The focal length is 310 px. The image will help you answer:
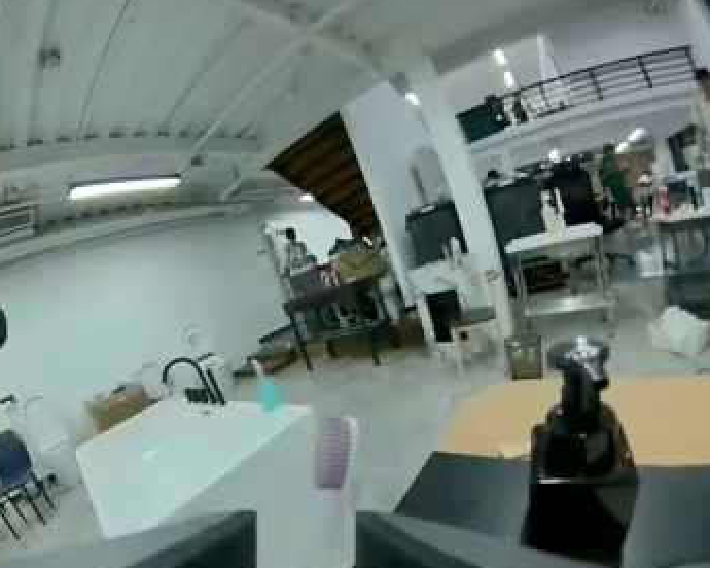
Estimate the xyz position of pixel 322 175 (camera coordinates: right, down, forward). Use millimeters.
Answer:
(-439, -1540, 4436)

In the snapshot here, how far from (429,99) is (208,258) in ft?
11.60

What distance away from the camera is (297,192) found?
541.5cm

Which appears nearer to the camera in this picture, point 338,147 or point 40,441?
point 40,441

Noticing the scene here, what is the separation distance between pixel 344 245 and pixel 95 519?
429.2cm

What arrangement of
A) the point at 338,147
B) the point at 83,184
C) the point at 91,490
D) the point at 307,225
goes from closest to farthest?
the point at 91,490
the point at 83,184
the point at 338,147
the point at 307,225

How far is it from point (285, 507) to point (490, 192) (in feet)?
9.63

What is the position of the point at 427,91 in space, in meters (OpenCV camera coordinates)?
(0.654, -1.710, 2.674)

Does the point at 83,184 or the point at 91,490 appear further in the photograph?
the point at 83,184

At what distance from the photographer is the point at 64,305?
277.1 cm

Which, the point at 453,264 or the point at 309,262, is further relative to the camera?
the point at 309,262

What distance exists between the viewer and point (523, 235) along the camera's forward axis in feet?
9.14

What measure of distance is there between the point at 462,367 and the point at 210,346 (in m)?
3.41

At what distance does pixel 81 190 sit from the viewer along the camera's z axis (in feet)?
7.11

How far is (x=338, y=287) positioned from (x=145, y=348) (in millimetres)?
2621

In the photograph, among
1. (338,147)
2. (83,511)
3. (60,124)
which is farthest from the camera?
(338,147)

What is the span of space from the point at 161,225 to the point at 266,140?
187.6 cm

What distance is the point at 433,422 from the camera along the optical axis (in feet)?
5.62

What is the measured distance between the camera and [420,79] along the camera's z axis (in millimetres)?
2670

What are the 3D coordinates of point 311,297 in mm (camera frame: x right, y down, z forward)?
(-473, 140, 3434)

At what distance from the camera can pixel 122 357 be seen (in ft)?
10.30

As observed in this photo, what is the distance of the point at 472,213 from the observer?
2710 millimetres

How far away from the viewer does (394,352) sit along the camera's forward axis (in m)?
3.22
